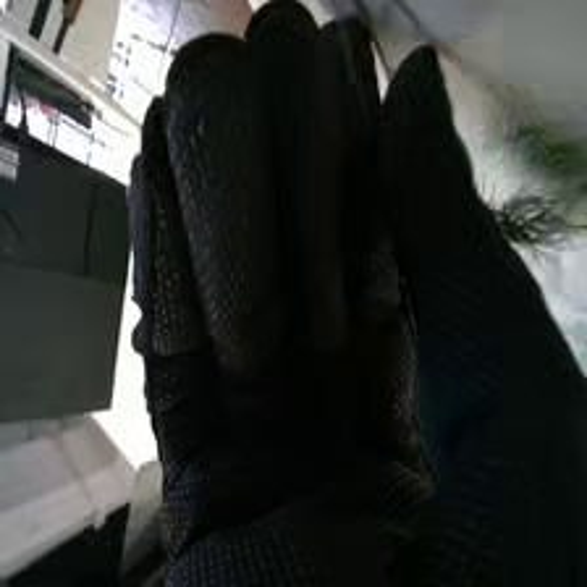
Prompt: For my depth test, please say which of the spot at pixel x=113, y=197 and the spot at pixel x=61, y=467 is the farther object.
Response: spot at pixel x=61, y=467

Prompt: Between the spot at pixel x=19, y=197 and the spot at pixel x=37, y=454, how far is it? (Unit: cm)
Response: 302.9

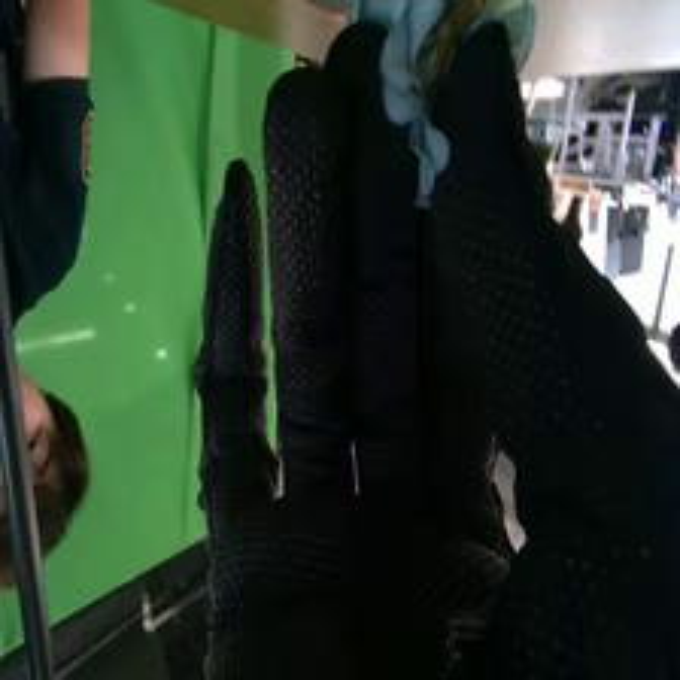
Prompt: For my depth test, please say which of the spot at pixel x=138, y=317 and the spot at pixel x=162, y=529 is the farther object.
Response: spot at pixel x=162, y=529

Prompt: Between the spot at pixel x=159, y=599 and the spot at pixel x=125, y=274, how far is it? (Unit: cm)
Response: 198.9

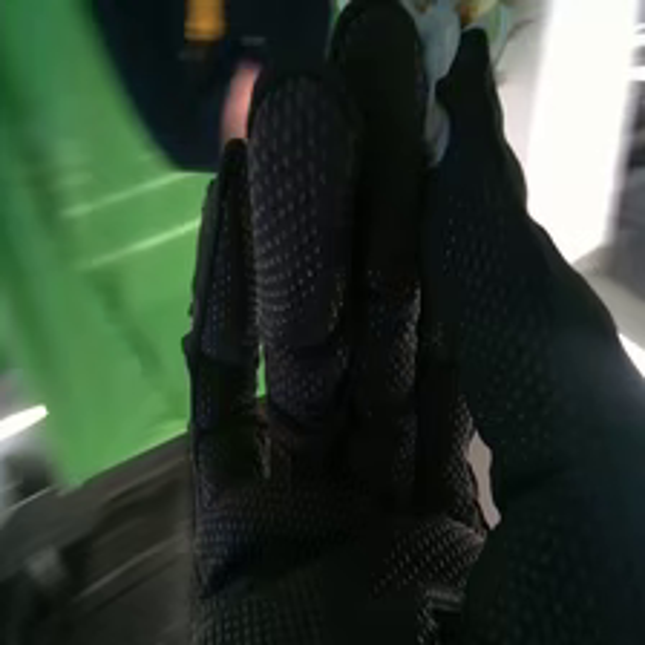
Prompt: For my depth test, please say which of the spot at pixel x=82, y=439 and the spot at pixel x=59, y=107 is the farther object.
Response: spot at pixel x=82, y=439

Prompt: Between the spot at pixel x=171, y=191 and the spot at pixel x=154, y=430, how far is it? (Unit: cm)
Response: 56.3

